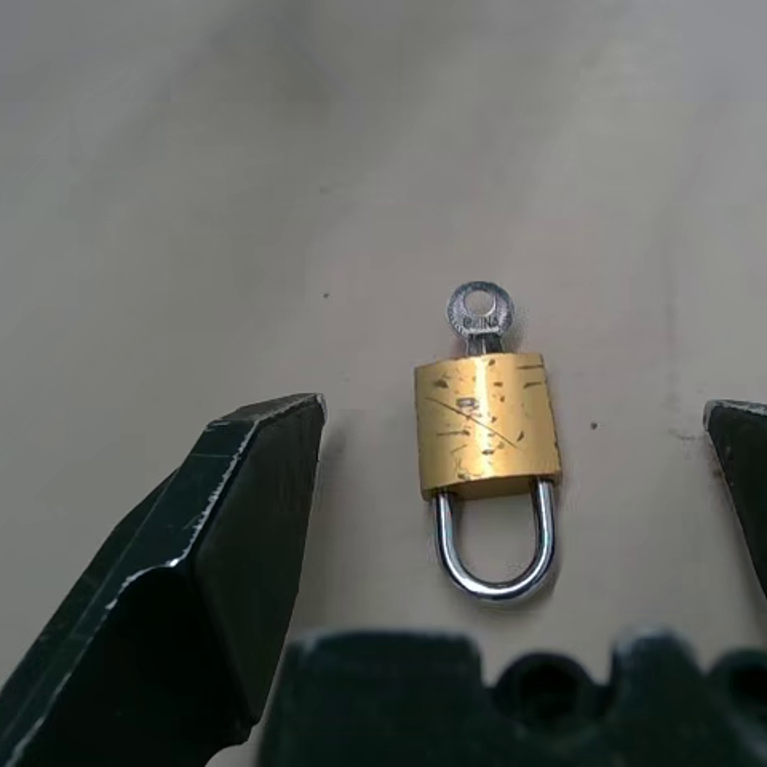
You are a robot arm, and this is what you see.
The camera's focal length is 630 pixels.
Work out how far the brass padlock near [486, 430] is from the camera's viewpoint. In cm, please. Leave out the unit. 9.9
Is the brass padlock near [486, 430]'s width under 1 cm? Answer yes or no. no
